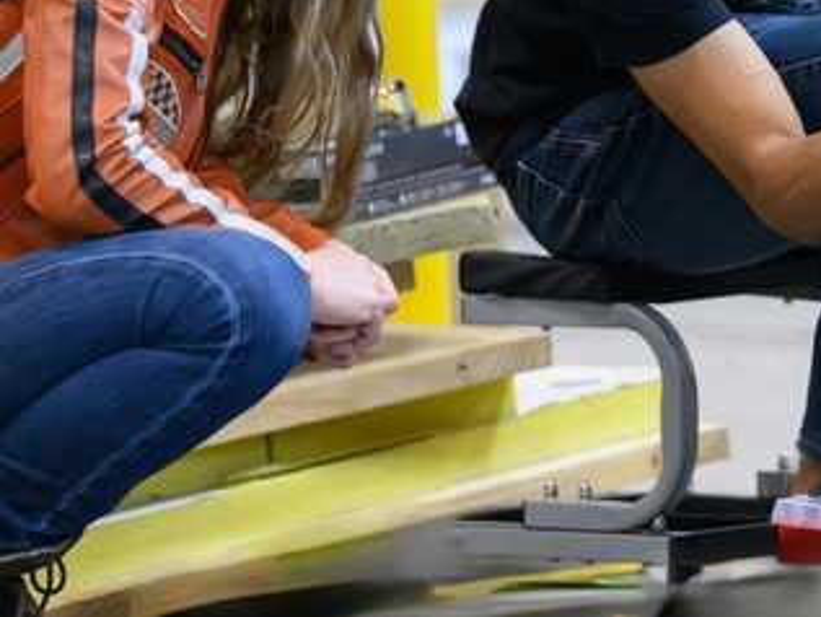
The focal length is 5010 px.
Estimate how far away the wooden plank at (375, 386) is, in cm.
586.2
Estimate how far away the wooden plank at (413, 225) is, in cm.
646.0
